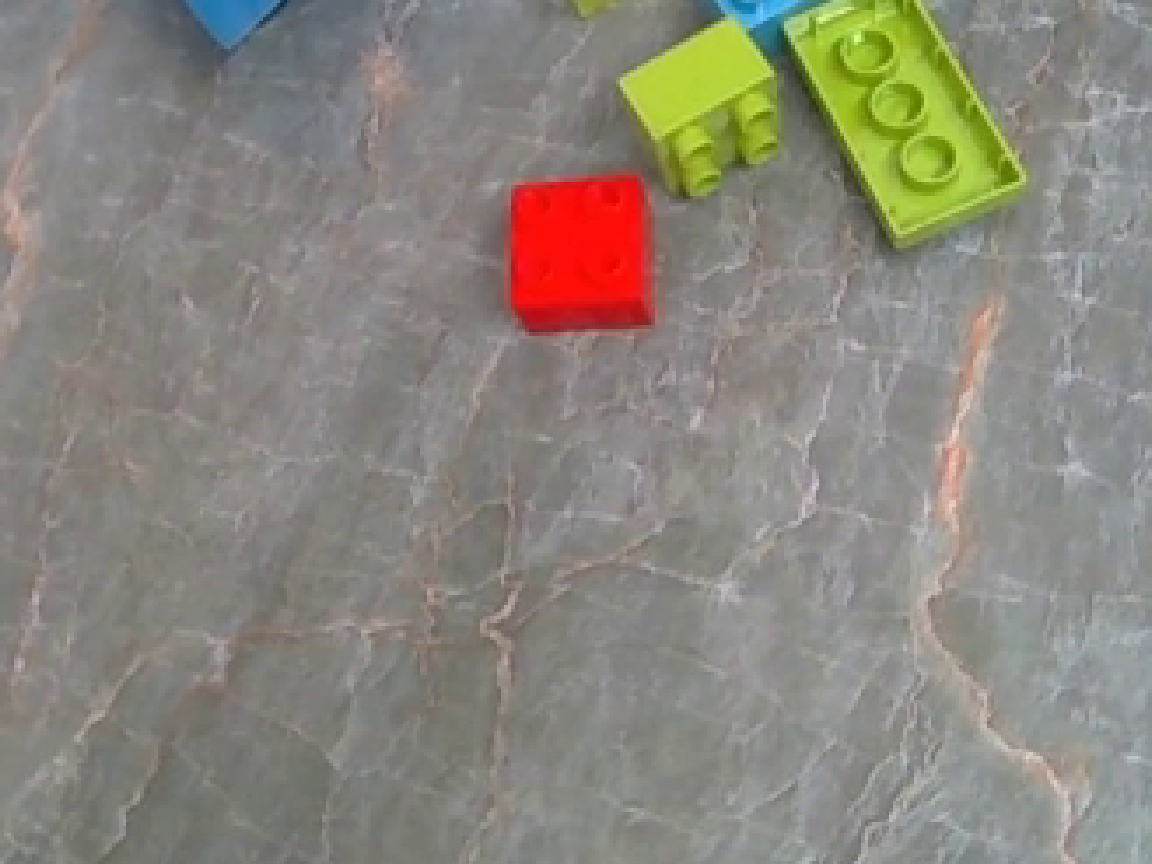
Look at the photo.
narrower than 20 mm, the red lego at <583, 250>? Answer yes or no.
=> no
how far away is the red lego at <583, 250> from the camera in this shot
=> ~32.1 cm
